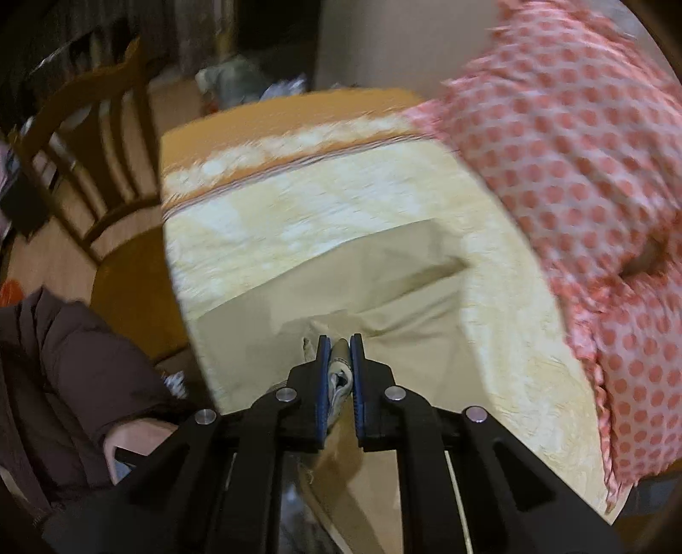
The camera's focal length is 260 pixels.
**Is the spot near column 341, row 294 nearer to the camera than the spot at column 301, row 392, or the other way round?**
spot at column 301, row 392

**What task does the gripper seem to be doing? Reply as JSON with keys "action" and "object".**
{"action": "gripping or folding", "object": "beige cloth"}

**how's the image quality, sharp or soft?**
soft and a bit blurry

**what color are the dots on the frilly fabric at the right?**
pinkish red

